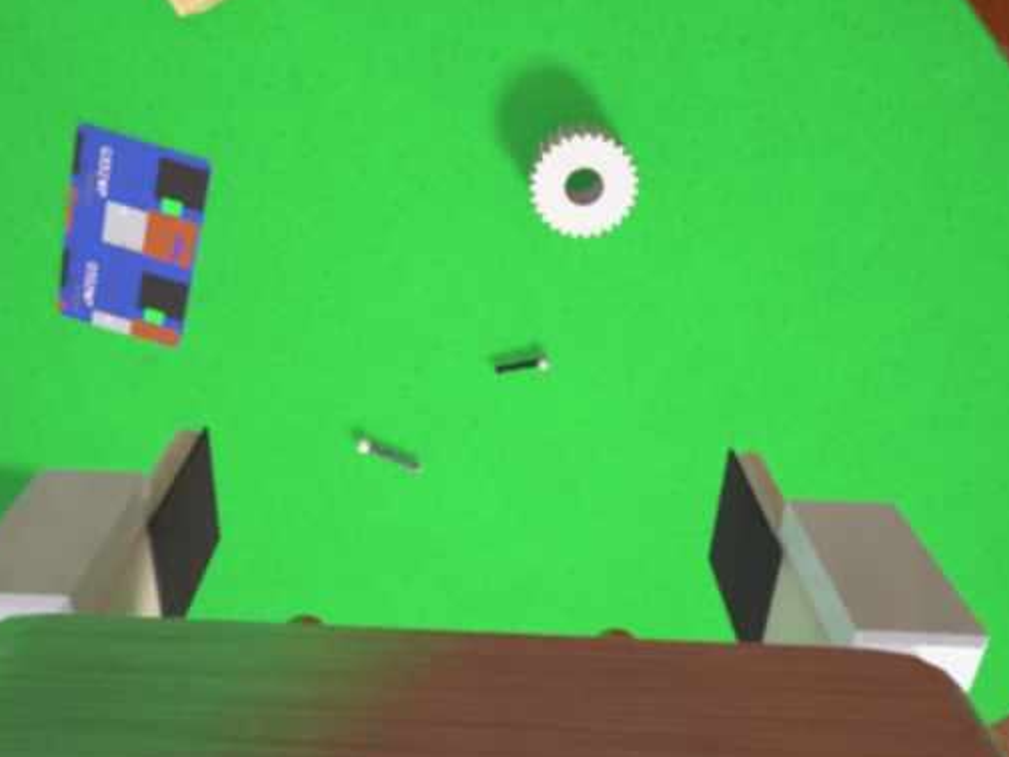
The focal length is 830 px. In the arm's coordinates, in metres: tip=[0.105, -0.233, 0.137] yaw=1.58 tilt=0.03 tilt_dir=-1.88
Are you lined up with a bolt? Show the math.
Bolt: at (523, 365)
Spot straight below the gripper: (493, 194)
Gap right in the picture ≈ 0.016 m
Gap up in the picture ≈ -0.071 m
Picture right, in the arm's axes = (cos(yaw), sin(yaw)) = (cos(1.58), sin(1.58)) = (-0.009, 1.000)
Picture up, in the arm's axes = (-sin(yaw), cos(yaw)) = (-1.000, -0.009)
Move = gap right × picture right + gap up × picture up = 0.016 × (-0.009, 1.000) + (-0.071) × (-1.000, -0.009) = (0.071, 0.017) m
New position = tip + move = (0.105, -0.233) + (0.071, 0.017) = (0.176, -0.216) m
Length of the move = √(0.071² + 0.017²) = 0.073 m
Lined up (within 0.02 m)? 0.073 ≥ 0.02, so no
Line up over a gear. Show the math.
Gear: at (593, 199)
Spot straight below the gripper: (493, 194)
Gap right in the picture ≈ 0.038 m
Gap up in the picture ≈ 0.005 m
Picture right, in the arm's axes = (cos(yaw), sin(yaw)) = (cos(1.58), sin(1.58)) = (-0.009, 1.000)
Picture up, in the arm's axes = (-sin(yaw), cos(yaw)) = (-1.000, -0.009)
Move = gap right × picture right + gap up × picture up = 0.038 × (-0.009, 1.000) + 0.005 × (-1.000, -0.009) = (-0.005, 0.038) m
New position = tip + move = (0.105, -0.233) + (-0.005, 0.038) = (0.100, -0.195) m
Length of the move = √((-0.005)² + 0.038²) = 0.038 m
Lined up before the move (within 0.02 m)? 0.038 ≥ 0.02, so no
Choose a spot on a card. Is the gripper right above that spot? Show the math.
Card: at (131, 235)
Spot straight below the gripper: (493, 194)
Gap right in the picture ≈ -0.147 m
Gap up in the picture ≈ -0.024 m
Picture right, in the arm's axes = (cos(yaw), sin(yaw)) = (cos(1.58), sin(1.58)) = (-0.009, 1.000)
Picture up, in the arm's axes = (-sin(yaw), cos(yaw)) = (-1.000, -0.009)
Move = gap right × picture right + gap up × picture up = -0.147 × (-0.009, 1.000) + (-0.024) × (-1.000, -0.009) = (0.025, -0.147) m
New position = tip + move = (0.105, -0.233) + (0.025, -0.147) = (0.130, -0.380) m
Length of the move = √(0.025² + (-0.147)²) = 0.149 m
Lined up (within 0.02 m)? 0.149 ≥ 0.02, so no
